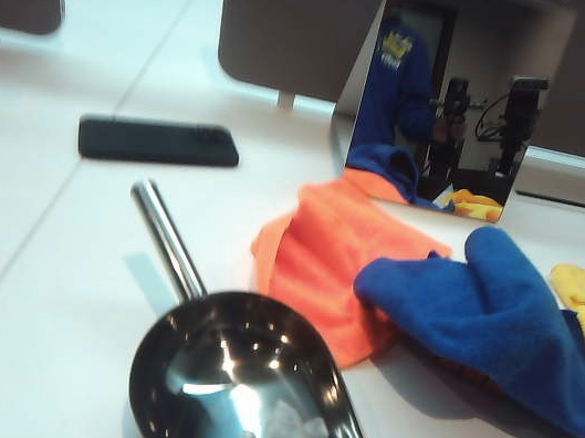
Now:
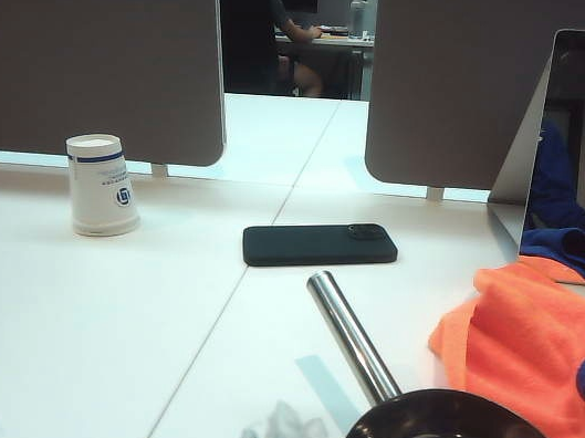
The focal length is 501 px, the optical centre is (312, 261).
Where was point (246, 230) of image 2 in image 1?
[82, 122]
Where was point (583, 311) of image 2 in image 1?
[378, 227]
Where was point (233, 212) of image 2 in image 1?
[71, 95]
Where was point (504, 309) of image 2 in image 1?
[314, 222]
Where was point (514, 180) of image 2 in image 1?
[352, 98]
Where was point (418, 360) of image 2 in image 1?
[238, 261]
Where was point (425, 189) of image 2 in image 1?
[277, 93]
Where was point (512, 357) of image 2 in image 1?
[315, 263]
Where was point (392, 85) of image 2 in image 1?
out of view
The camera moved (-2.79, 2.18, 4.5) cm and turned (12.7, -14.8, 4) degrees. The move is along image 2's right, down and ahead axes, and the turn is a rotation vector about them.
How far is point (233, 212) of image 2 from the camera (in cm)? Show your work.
Match in image 1: (71, 95)
Lens distortion: small
With the camera's turn undone = (71, 95) rotated by (-12.7, 14.8, -4) degrees = (217, 231)
Disparity in y = 231 - 212 = 19 px
Pixels from centre = 231 - 261 = -30 px
Depth = (focal length · move down - pixels from centre · move ahead) / disparity = (501 · 2.18 - (-30) · 4.5) / 19 = (1092.18 - (-135)) / 19 = 1227.18 / 19 = 64.6 cm
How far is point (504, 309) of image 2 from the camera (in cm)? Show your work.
Match in image 1: (314, 222)
Lens distortion: small
With the camera's turn undone = (314, 222) rotated by (-12.7, 14.8, -4) degrees = (449, 330)
Disparity in x = 449 - 504 = -55 px
Pixels from centre = 449 - 312 = 137 px
Depth = (focal length · move right - pixels from centre · move ahead) / disparity = (501 · (-2.79) - 137 · 4.5) / (-55) = (-1397.79 - 616.5) / (-55) = -2014.29 / (-55) = 36.6 cm
